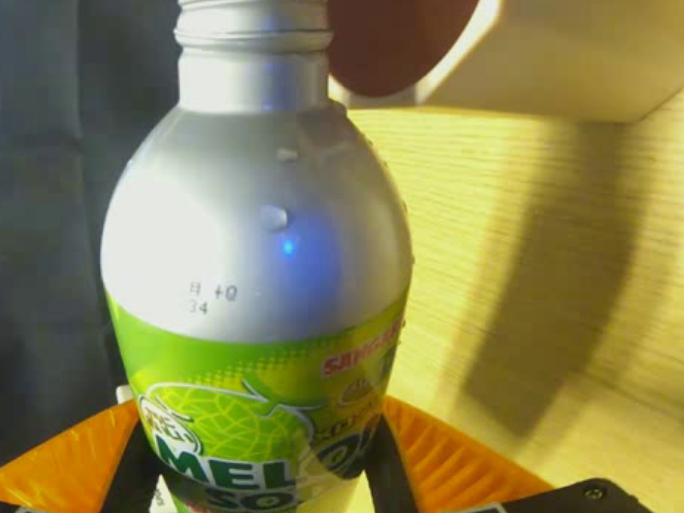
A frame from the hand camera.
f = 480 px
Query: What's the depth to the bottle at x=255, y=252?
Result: about 7.3 cm
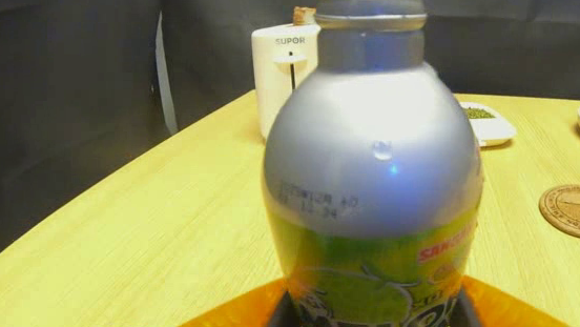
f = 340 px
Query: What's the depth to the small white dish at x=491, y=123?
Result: about 38.3 cm
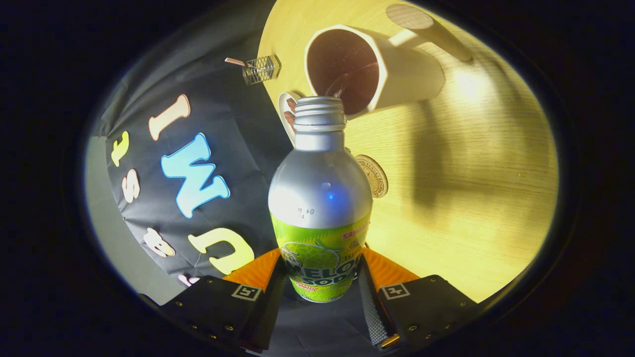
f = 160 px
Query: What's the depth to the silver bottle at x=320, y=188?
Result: about 7.4 cm
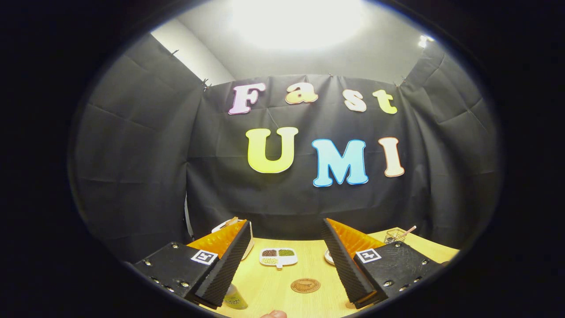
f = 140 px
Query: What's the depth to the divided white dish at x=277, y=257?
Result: about 47.3 cm
